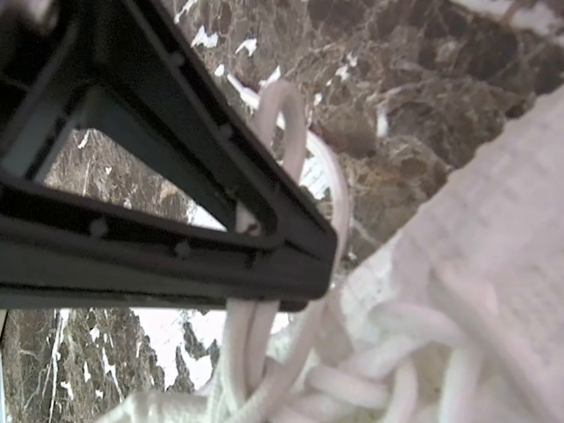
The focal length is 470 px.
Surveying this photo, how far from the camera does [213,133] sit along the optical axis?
0.090 metres

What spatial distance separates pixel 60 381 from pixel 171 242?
0.263 m

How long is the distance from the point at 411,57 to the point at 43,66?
121 mm

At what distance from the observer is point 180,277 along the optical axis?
0.254 feet

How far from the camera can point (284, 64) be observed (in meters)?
0.202

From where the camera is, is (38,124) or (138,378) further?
(138,378)

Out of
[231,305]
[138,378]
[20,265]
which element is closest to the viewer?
[20,265]

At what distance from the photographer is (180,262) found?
77mm

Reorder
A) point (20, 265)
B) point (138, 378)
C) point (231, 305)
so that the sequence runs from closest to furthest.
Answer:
1. point (20, 265)
2. point (231, 305)
3. point (138, 378)

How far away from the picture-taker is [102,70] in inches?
3.82

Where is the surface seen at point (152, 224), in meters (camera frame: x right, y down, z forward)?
(-0.021, 0.002, 0.075)

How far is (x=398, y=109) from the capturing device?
0.538 feet

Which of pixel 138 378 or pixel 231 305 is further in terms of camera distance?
pixel 138 378

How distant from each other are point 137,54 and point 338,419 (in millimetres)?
79

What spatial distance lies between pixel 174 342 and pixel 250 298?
142mm

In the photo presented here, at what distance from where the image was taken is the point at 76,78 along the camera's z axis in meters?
0.091

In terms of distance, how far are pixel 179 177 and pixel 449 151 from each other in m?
0.085

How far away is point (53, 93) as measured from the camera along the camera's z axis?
0.081 m

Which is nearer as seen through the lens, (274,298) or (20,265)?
(20,265)

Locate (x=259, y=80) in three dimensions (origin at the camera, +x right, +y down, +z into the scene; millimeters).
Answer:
(-11, -51, 209)

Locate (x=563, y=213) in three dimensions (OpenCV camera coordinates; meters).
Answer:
(0.051, 0.001, 0.097)

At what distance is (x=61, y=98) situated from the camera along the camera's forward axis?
88 mm
